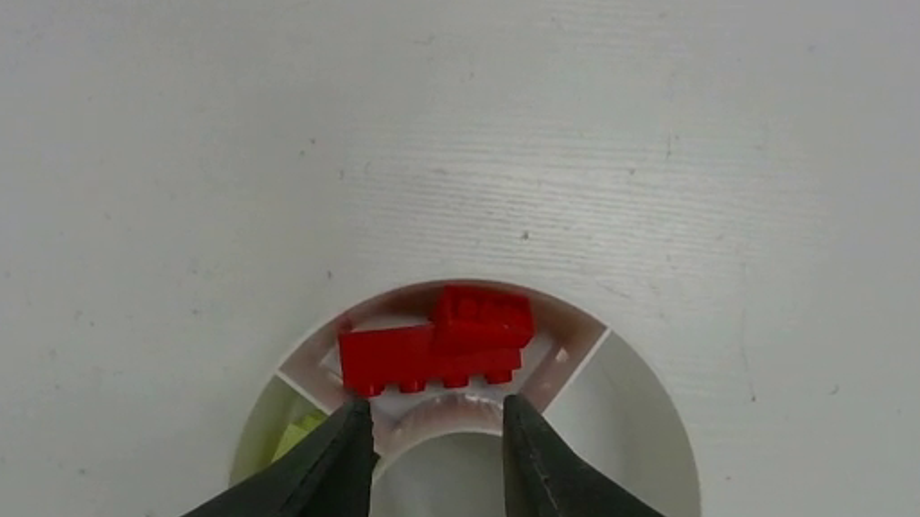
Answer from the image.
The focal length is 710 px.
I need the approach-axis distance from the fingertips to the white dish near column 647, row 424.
The white dish near column 647, row 424: 3.8 cm.
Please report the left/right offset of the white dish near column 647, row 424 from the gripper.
Roughly 6.4 cm right for the white dish near column 647, row 424.
